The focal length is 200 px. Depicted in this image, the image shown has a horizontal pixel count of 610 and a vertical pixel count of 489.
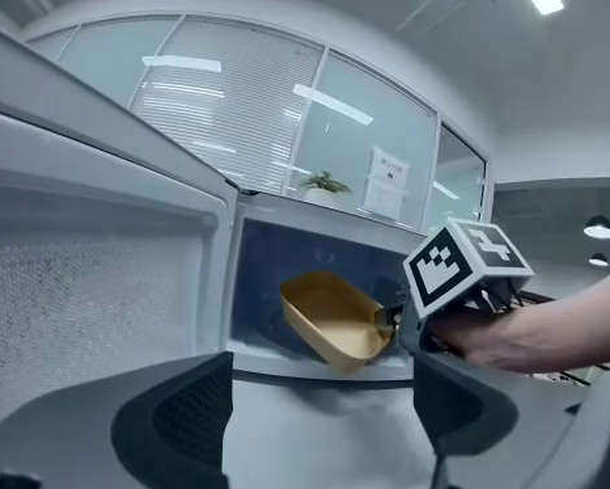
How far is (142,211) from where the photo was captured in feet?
0.331

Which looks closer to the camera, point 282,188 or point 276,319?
point 276,319

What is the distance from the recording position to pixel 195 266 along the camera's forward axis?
17.4 cm

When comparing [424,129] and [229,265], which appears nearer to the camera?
[229,265]

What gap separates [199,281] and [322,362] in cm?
19.9

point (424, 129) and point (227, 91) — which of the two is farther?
point (424, 129)

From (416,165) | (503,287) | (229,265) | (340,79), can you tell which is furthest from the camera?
(416,165)

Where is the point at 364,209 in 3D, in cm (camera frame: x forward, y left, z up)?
(131.0, -40.5, 24.7)

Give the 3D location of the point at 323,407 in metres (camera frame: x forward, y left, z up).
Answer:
(0.216, -0.022, -0.219)

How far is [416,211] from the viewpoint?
56.29 inches

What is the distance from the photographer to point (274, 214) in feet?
0.782

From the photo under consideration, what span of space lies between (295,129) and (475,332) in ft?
4.306

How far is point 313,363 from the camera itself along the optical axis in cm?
25.0

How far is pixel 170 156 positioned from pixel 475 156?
268.9cm

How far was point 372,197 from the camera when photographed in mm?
1317

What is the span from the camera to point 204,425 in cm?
5.1

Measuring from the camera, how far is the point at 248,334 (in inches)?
11.28

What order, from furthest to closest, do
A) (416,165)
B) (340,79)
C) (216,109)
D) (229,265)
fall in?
(416,165)
(340,79)
(216,109)
(229,265)

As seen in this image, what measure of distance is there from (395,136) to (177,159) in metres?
1.641

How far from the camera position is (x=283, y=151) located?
1.142 metres

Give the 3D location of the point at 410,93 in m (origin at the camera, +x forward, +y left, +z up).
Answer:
(1.330, -0.853, 1.302)

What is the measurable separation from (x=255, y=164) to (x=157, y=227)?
1103mm

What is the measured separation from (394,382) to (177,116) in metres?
1.512
